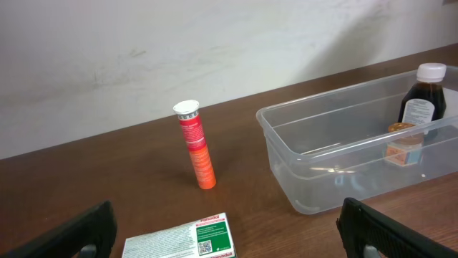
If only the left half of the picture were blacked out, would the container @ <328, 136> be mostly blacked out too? no
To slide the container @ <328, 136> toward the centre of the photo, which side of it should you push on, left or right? right
